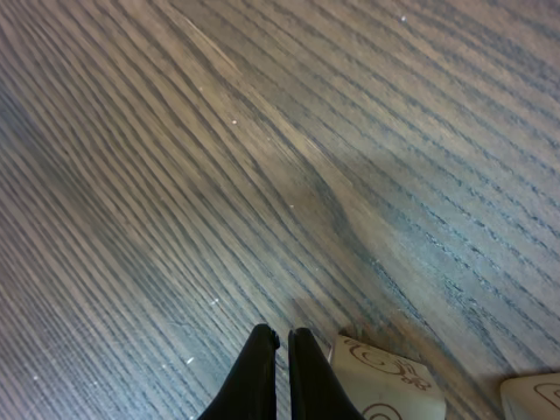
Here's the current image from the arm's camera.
> What distance is the surface at 189,282 from the camera at? Round it.
0.14 m
> Camera distance of the surface at 362,156? Round it.
0.13 m
> Is the surface at 461,348 less than 0.09 m from the camera?
no
> I want to know how far the surface at 177,125 is from the camera. Round it.
0.14 m
> What's the depth of the surface at 117,62 in this frame? Round it.
0.15 m
> From the camera, how far is the surface at 49,165? Round it.
0.15 m
